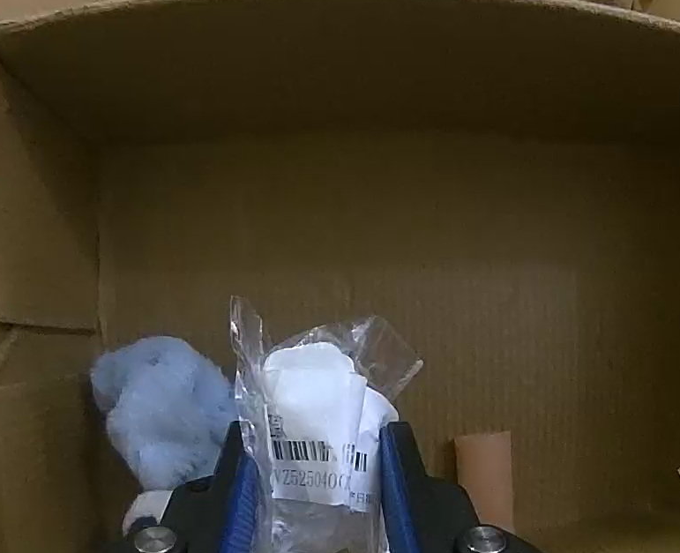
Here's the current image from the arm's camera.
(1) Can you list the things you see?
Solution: Cardboard box, clear plastic bag with a white label, fuzzy blue item, brownish-orange object, gripper fingers
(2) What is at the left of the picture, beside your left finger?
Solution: It is a fluffy, pale blue item that looks like a soft toy.
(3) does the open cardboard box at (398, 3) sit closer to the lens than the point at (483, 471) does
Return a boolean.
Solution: true
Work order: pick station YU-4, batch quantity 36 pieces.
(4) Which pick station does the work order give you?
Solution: The work order gives pick station YU-4.
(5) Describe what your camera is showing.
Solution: Two gripper fingers are on either side of a labelled clear plastic package inside a cardboard box, with a fuzzy item on one side and a smooth brownish object on the other.
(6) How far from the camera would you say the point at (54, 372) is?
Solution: About 0.168 m.
